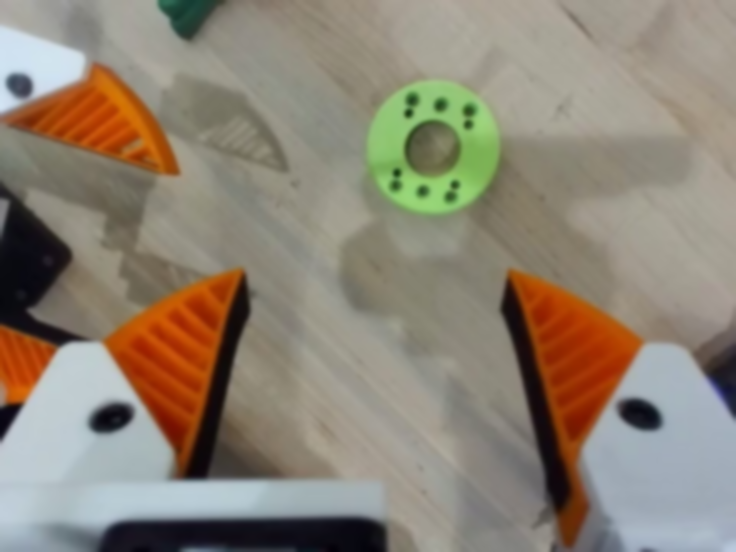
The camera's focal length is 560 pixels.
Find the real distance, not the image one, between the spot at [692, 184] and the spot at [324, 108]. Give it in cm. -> 25.6 cm.
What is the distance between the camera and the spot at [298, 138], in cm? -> 40.6 cm.
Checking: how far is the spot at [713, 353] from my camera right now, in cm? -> 39.9 cm.
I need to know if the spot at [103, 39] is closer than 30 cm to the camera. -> No.
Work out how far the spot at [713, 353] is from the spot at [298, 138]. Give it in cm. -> 33.3 cm.
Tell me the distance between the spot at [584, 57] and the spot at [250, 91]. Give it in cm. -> 23.0 cm.
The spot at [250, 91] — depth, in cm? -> 40.3 cm.
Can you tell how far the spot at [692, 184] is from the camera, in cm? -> 37.6 cm.
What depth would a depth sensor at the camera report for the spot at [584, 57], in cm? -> 36.8 cm.
